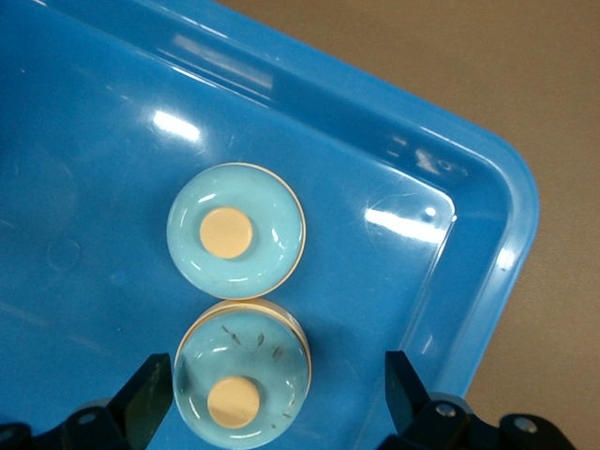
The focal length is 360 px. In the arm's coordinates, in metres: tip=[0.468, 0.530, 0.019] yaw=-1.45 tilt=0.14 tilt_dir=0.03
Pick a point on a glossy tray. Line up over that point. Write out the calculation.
Glossy tray: at (469, 244)
Going straight down, the gripper lands at: (278, 358)
Error right in the picture ≈ 0.091 m
Error up in the picture ≈ 0.049 m
Picture right, in the arm's axes = (cos(yaw), sin(yaw)) = (cos(-1.45), sin(-1.45)) = (0.121, -0.993)
Picture up, in the arm's axes = (-sin(yaw), cos(yaw)) = (0.993, 0.121)
Move = error right × picture right + error up × picture up = 0.091 × (0.121, -0.993) + 0.049 × (0.993, 0.121) = (0.060, -0.084) m
Target = tip + move = (0.468, 0.530) + (0.060, -0.084) = (0.528, 0.446) m
Distance to move = √(0.060² + (-0.084)²) = 0.103 m
Lined up before the move (within 0.02 m)? 0.103 ≥ 0.02, so no
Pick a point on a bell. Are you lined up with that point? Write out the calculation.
Bell: at (243, 375)
Going straight down, the gripper lands at: (278, 358)
Error right in the picture ≈ -0.012 m
Error up in the picture ≈ 0.002 m
Picture right, in the arm's axes = (cos(yaw), sin(yaw)) = (cos(-1.45), sin(-1.45)) = (0.121, -0.993)
Picture up, in the arm's axes = (-sin(yaw), cos(yaw)) = (0.993, 0.121)
Move = error right × picture right + error up × picture up = -0.012 × (0.121, -0.993) + 0.002 × (0.993, 0.121) = (0.001, 0.012) m
Target = tip + move = (0.468, 0.530) + (0.001, 0.012) = (0.469, 0.542) m
Distance to move = √(0.001² + 0.012²) = 0.012 m
Lined up (within 0.02 m)? 0.012 < 0.02, so yes
